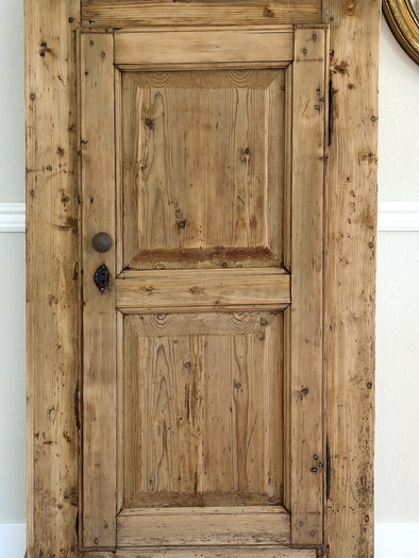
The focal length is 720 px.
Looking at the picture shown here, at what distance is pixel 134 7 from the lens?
1.52m

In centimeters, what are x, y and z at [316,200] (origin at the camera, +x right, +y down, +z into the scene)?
(23, -17, 153)

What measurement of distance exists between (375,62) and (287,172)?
0.30 meters

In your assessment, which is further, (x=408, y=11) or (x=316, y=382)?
(x=408, y=11)

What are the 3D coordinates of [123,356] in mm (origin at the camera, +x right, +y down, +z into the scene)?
(-188, 171, 1569)

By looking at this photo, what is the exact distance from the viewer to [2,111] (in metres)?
1.91

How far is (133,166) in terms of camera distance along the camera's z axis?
1541 millimetres

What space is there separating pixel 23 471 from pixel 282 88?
48.4 inches

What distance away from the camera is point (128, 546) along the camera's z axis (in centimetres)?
157

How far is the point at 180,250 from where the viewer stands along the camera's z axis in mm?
1553

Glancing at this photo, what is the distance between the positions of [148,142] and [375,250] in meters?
0.54

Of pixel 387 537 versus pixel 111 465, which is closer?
pixel 111 465

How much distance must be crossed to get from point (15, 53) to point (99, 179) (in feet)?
1.99

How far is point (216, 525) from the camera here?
157 cm

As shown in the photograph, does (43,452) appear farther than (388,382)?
No

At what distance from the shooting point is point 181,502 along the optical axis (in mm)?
1585

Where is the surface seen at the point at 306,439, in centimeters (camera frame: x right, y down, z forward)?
(21, 35, 156)

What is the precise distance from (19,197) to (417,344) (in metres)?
1.16

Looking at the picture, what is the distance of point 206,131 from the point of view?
1.54m

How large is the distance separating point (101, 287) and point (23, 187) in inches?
21.2

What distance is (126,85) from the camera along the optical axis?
153 cm
